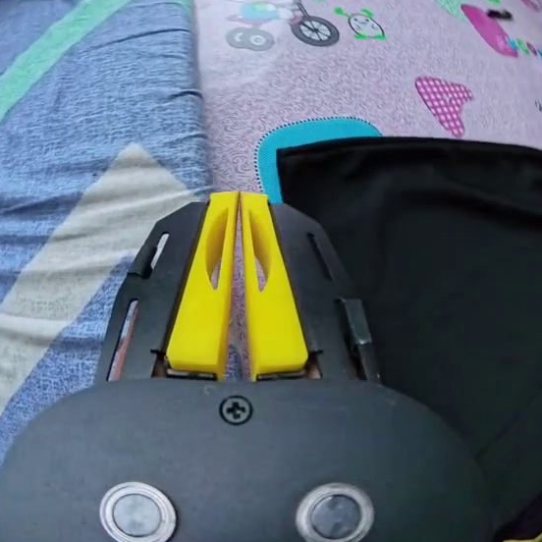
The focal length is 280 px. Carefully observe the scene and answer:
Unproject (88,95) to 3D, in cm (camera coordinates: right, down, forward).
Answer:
(-15.6, -14.0, 16.8)

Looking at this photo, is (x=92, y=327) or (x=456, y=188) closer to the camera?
(x=92, y=327)

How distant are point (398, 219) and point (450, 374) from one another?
0.188 metres

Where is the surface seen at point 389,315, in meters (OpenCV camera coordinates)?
(0.116, 0.048, 0.264)

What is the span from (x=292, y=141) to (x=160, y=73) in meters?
0.141

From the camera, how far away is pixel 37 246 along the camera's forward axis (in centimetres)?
16.7

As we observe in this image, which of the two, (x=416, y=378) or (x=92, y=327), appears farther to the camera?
(x=416, y=378)

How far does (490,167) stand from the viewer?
28.8 centimetres

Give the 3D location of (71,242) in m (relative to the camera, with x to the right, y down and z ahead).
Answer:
(-0.147, -0.014, 0.171)

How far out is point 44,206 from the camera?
0.166 meters

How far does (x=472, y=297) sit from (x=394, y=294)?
0.116 meters

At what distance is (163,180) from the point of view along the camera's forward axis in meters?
0.181

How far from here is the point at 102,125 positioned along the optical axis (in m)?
0.172

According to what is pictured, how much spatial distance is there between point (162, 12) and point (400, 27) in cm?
34.3

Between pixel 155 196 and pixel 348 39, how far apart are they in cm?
31.3

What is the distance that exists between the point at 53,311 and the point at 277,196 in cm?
21.3

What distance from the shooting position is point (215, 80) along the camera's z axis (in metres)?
0.236

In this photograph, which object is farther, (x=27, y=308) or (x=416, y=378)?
(x=416, y=378)

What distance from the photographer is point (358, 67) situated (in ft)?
0.863

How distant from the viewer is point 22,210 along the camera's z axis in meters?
0.163

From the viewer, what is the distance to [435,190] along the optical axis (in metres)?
0.269
